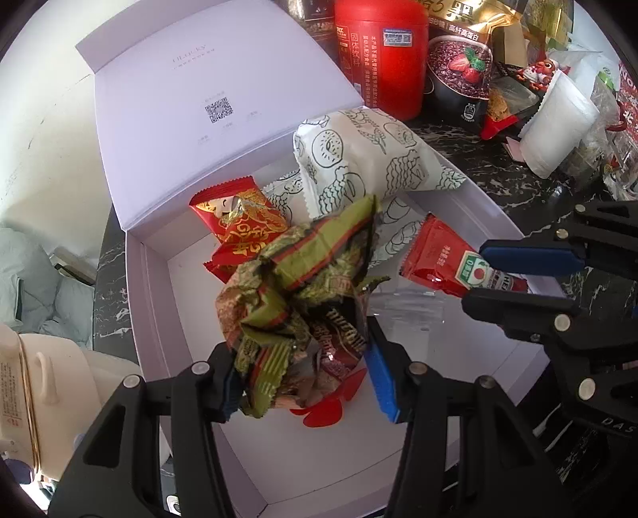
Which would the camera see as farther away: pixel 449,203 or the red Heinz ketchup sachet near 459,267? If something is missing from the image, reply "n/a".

pixel 449,203

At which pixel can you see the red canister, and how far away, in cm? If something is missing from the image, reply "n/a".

379,52, 17.0 centimeters

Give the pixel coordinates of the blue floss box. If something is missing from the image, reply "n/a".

n/a

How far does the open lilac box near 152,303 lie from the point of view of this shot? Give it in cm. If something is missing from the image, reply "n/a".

14.4

